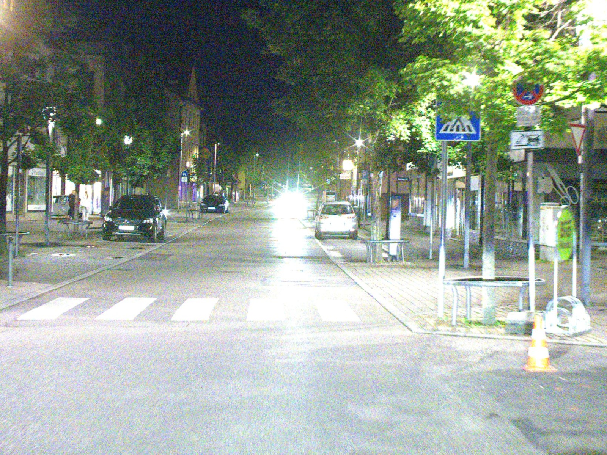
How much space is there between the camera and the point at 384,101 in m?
31.3

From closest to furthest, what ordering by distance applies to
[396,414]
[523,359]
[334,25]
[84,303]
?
[396,414]
[523,359]
[84,303]
[334,25]

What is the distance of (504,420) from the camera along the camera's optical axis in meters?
9.36

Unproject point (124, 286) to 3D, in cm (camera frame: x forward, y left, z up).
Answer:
(2428, 334, -109)

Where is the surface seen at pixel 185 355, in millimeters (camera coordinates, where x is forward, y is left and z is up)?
(13396, 1215, -1314)

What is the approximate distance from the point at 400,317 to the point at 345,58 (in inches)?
575

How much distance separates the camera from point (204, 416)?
31.3 ft

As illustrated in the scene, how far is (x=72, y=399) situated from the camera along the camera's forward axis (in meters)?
10.4

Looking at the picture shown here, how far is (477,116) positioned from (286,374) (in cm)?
623

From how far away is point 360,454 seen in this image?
26.8ft

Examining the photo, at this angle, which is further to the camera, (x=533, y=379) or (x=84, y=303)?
(x=84, y=303)

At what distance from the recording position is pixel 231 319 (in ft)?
58.0

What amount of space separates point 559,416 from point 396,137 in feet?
72.6

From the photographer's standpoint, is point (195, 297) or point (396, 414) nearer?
point (396, 414)

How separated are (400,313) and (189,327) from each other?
364cm

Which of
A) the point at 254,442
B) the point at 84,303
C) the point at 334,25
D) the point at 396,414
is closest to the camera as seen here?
the point at 254,442

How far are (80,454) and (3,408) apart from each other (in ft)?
6.28

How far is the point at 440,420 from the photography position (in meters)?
9.40

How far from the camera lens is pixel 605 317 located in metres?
17.5

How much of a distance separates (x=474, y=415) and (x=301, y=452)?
1.90 meters

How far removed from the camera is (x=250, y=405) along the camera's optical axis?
10.0 meters

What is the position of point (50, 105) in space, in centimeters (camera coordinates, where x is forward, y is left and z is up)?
(3279, 640, 307)

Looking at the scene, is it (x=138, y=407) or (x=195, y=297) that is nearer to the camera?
(x=138, y=407)
